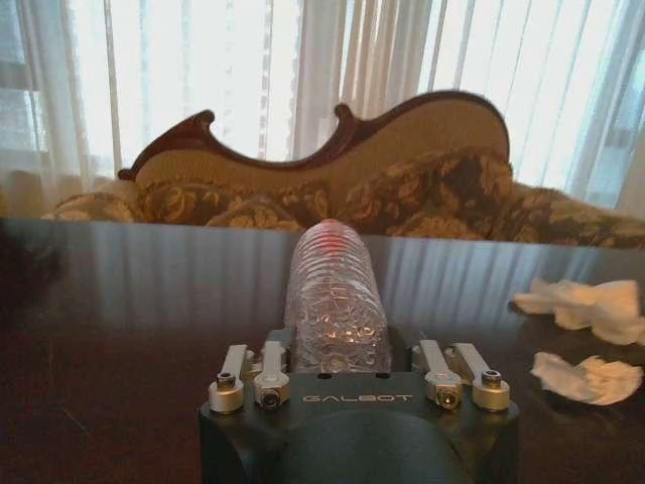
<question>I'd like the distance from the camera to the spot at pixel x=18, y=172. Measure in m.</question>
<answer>around 2.067 m</answer>
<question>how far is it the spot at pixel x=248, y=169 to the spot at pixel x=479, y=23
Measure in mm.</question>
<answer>around 1592 mm</answer>
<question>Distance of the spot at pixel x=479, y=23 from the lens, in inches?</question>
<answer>around 85.7 in</answer>
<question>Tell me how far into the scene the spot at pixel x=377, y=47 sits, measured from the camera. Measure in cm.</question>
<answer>around 212.7 cm</answer>
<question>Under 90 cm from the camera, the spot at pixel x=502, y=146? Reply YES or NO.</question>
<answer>NO</answer>
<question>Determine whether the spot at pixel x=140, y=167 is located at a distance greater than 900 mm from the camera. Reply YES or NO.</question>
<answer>YES</answer>
